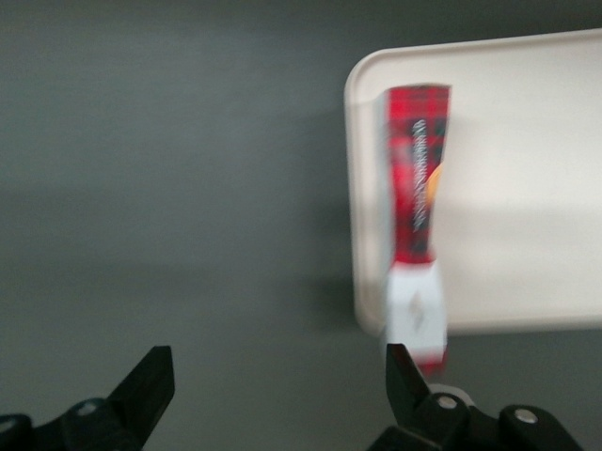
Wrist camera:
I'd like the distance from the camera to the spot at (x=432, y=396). 0.11m
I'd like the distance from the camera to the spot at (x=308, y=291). 0.37m
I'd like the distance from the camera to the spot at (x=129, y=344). 0.39m
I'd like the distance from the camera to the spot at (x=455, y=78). 0.31m
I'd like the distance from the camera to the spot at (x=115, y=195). 0.35m
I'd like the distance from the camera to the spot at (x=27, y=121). 0.34m
